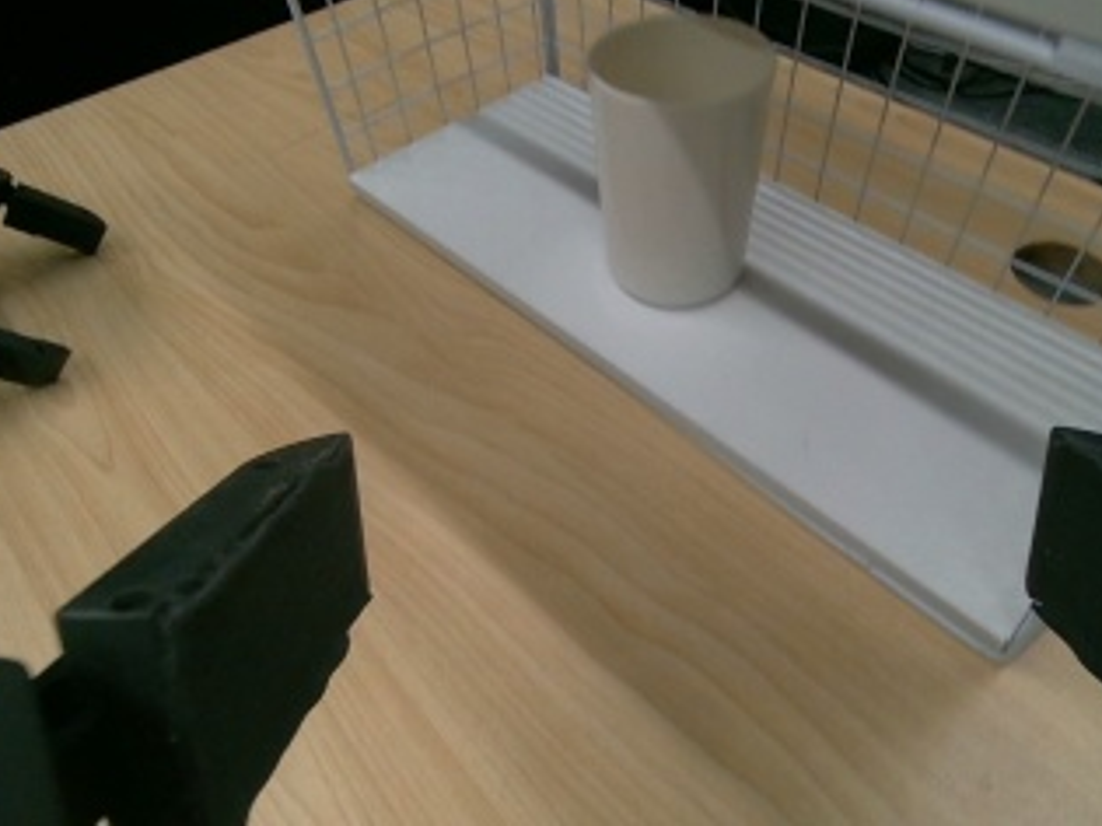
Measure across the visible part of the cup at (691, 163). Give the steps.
Physical span ≈ 6.4 cm
Edges: (596, 150), (755, 173)
Apparent span = √((755 − 596)² + (173 − 150)²) = 161 px
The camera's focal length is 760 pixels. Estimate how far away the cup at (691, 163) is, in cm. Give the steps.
Distance from the camera = focal length × physical span ÷ apparent span = 760 × 6.4 ÷ 161 = 30.2 cm
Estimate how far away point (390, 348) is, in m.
0.357
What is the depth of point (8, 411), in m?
0.339
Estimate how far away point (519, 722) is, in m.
0.248
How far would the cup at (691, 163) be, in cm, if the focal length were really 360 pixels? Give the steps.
Distance from the camera = focal length × physical span ÷ apparent span = 360 × 6.4 ÷ 161 = 14.3 cm
